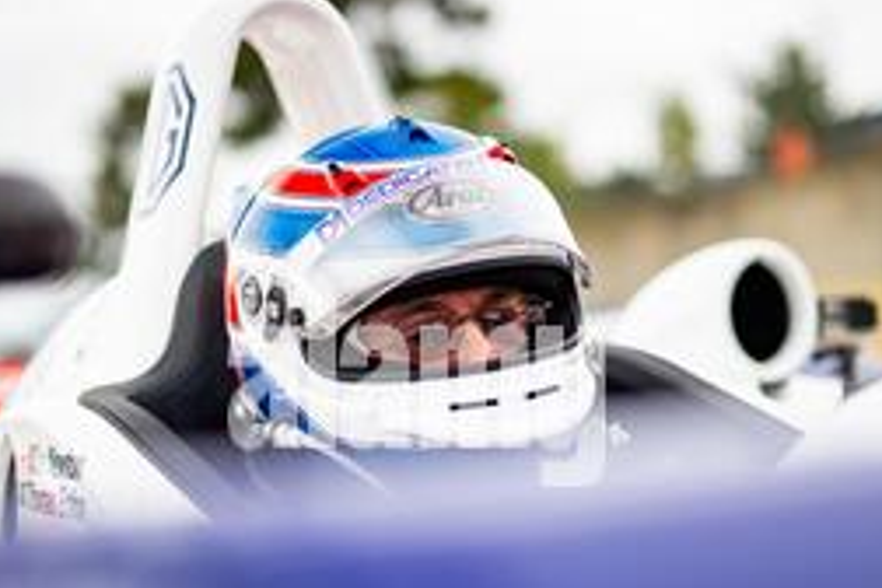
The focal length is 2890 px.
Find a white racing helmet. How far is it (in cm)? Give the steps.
Location: (407, 299)
Opposite edges: (229, 264), (582, 334)
Span in the image = sqrt((582 - 229)^2 + (334 - 264)^2) = 360 px
Real span: about 28.0 cm
Depth = focal length * real span / span in the image = 2890 * 28.0 / 360 = 224.8 cm
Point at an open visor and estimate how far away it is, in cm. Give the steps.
Location: (425, 236)
Opposite edges: (295, 281), (554, 201)
Span in the image = sqrt((554 - 295)^2 + (281 - 201)^2) = 271 px
Real span: about 21.0 cm
Depth = focal length * real span / span in the image = 2890 * 21.0 / 271 = 223.9 cm
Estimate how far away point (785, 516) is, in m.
1.387
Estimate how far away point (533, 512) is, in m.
1.398
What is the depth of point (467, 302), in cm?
226.0
